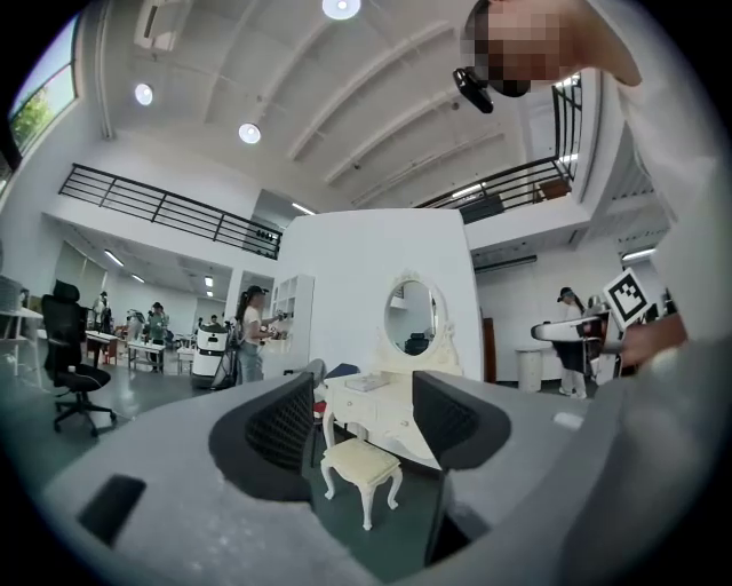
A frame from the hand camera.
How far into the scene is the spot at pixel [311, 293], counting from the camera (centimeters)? In camera coordinates, the spot at pixel [311, 293] has a depth of 239.9 centimeters.
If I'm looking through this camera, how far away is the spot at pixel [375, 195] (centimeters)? Measured from the camera, the spot at pixel [375, 195] is 585.7 centimeters away.
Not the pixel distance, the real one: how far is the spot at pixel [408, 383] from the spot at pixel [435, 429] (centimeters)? Measured point to point, the spot at pixel [408, 383] and the spot at pixel [435, 429] are 120.8 centimeters apart.
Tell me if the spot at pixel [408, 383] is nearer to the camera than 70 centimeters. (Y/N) N.
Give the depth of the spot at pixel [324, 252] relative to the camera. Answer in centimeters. The spot at pixel [324, 252] appears at a camera distance of 244.0 centimeters.
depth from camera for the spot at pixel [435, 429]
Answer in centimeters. The spot at pixel [435, 429] appears at a camera distance of 6.9 centimeters.
